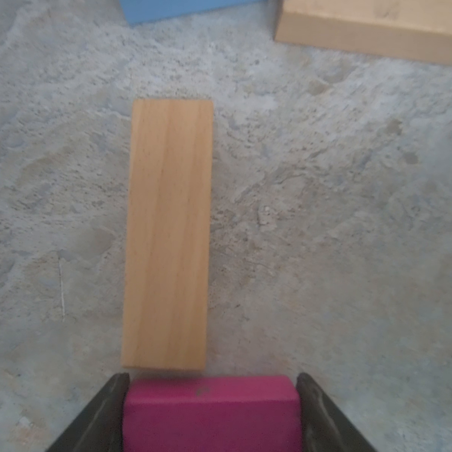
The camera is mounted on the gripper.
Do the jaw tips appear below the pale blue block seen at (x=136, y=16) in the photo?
Yes.
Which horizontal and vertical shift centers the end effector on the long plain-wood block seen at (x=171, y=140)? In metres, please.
Go 0.014m to the left and 0.077m up.
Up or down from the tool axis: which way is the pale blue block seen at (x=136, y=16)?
It's up.
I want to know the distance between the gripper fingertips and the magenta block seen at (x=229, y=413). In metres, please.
Looks like 0.016m.
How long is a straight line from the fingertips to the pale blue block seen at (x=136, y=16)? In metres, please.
It's 0.140m.
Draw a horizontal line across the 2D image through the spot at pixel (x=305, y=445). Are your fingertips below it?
No.
